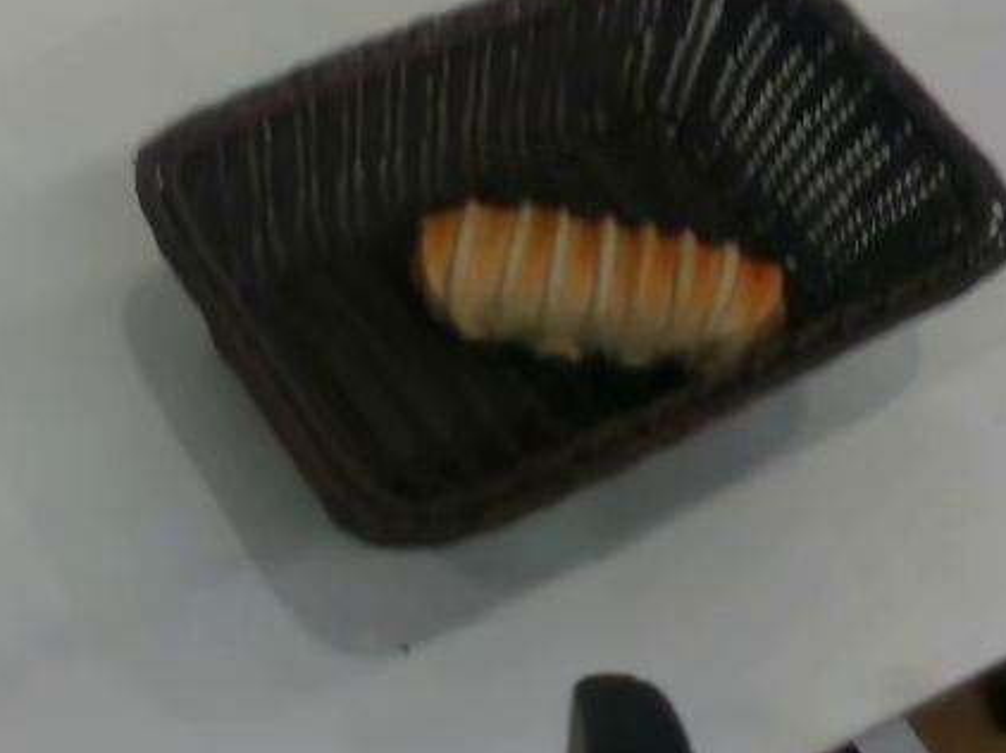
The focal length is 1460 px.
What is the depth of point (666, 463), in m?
0.592
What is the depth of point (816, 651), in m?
0.556
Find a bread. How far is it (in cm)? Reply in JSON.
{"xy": [566, 287], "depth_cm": 55.9}
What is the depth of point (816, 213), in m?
0.621
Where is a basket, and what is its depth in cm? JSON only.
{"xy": [678, 79], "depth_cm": 65.1}
